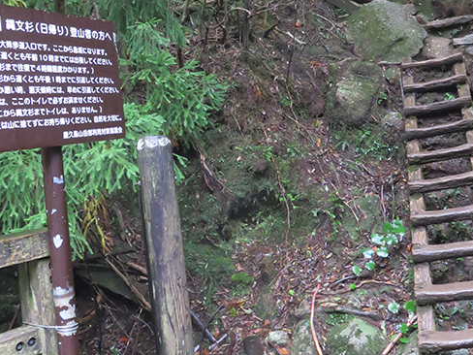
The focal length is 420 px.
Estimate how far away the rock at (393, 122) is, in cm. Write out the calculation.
Endpoints: (380, 122), (403, 122)
Actual size ~ 33.2 cm
Apparent size = 403 - 380 = 23 px
Depth = focal length * actual size / apparent size = 420 * 33.2 / 23 = 606.3 cm
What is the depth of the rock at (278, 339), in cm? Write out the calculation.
Endpoints: (265, 338), (288, 338)
Actual size ~ 22.1 cm
Apparent size = 288 - 265 = 23 px
Depth = focal length * actual size / apparent size = 420 * 22.1 / 23 = 403.6 cm
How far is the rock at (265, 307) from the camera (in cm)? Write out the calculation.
Endpoints: (266, 292), (266, 319)
Actual size ~ 27.8 cm
Apparent size = 319 - 292 = 27 px
Depth = focal length * actual size / apparent size = 420 * 27.8 / 27 = 432.4 cm
